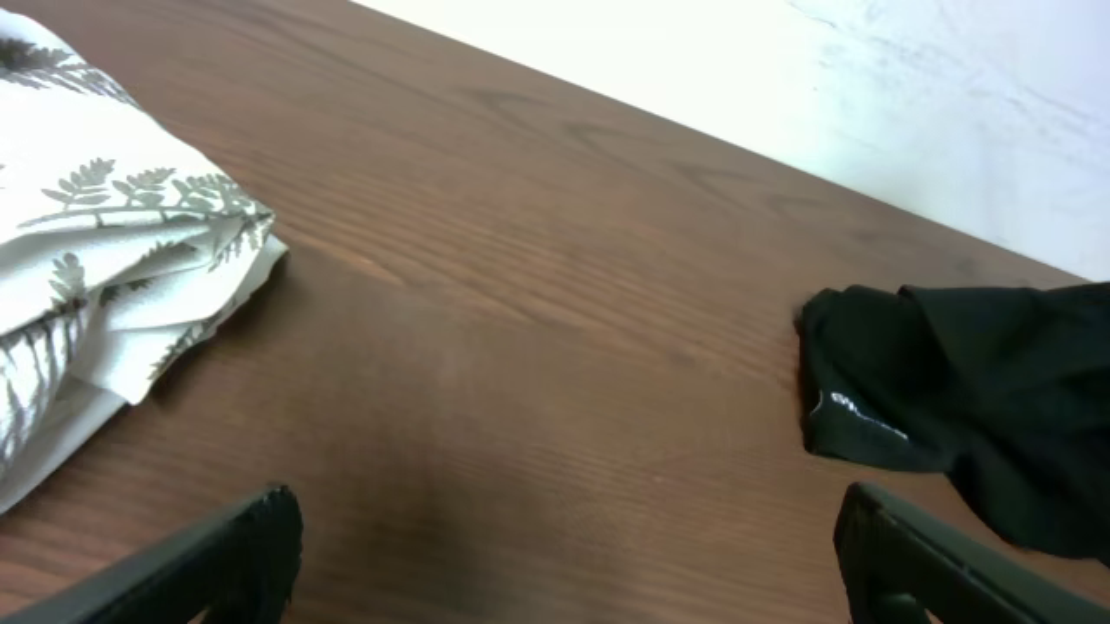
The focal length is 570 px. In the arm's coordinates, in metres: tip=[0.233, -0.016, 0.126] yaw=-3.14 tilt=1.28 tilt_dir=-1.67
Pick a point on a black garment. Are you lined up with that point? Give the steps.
Black garment: at (958, 373)
Where the gripper would land if it went straight down: below the picture
Error right in the picture ≈ 0.283 m
Error up in the picture ≈ 0.173 m
Picture right, in the arm's axes = (cos(yaw), sin(yaw)) = (cos(-3.14), sin(-3.14)) = (-1.000, -0.002)
Picture up, in the arm's axes = (-sin(yaw), cos(yaw)) = (0.002, -1.000)
Move = error right * picture right + error up * picture up = 0.283 * (-1.000, -0.002) + 0.173 * (0.002, -1.000) = (-0.283, -0.174) m
Goal = tip + move = (0.233, -0.016) + (-0.283, -0.174) = (-0.050, -0.190) m
Length of the move = sqrt((-0.283)^2 + (-0.174)^2) = 0.332 m
Lined up (within 0.02 m)? 0.332 >= 0.02, so no
